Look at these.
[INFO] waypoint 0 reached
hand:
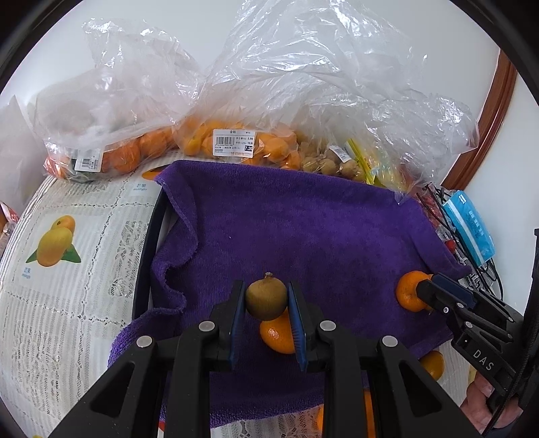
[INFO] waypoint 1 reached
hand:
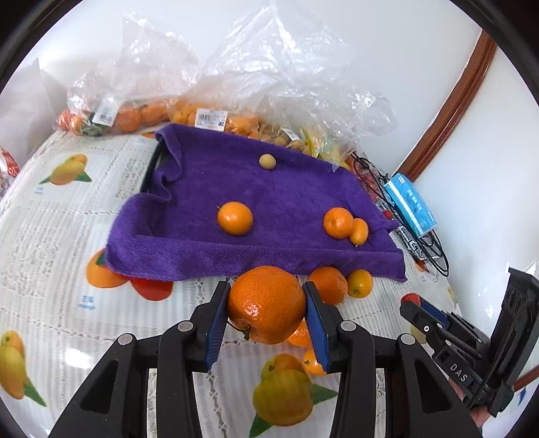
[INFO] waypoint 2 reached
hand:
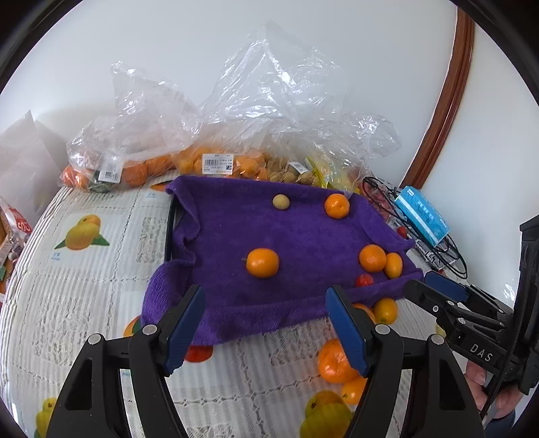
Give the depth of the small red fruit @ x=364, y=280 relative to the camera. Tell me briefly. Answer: Roughly 23 centimetres.
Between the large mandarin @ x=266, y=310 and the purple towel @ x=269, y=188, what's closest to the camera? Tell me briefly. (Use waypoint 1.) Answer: That would be the large mandarin.
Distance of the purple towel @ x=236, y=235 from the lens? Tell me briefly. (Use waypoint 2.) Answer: I'd say 26 centimetres.
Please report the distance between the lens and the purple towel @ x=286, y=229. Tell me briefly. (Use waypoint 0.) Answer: Looks like 20 centimetres.
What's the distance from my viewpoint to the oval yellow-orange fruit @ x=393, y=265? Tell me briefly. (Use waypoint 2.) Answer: Roughly 26 centimetres.
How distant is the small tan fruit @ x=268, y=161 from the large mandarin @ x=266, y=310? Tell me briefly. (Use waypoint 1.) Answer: Looks like 26 centimetres.
